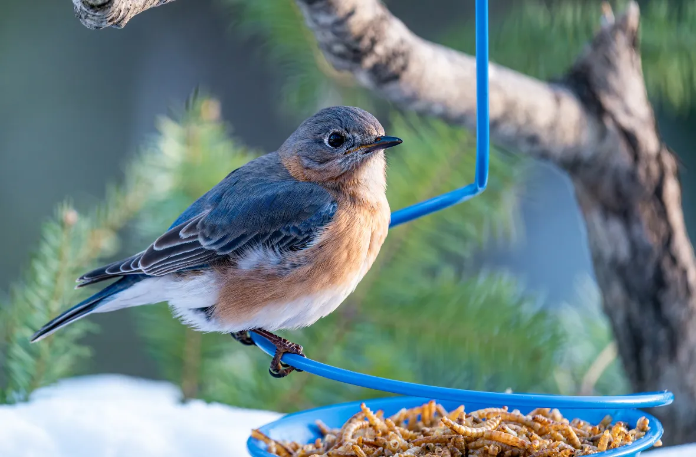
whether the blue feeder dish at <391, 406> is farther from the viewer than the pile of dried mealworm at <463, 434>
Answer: yes
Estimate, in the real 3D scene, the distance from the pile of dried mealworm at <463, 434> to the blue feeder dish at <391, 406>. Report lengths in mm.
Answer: I get 75 millimetres.
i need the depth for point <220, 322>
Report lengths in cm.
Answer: About 46.7 centimetres.
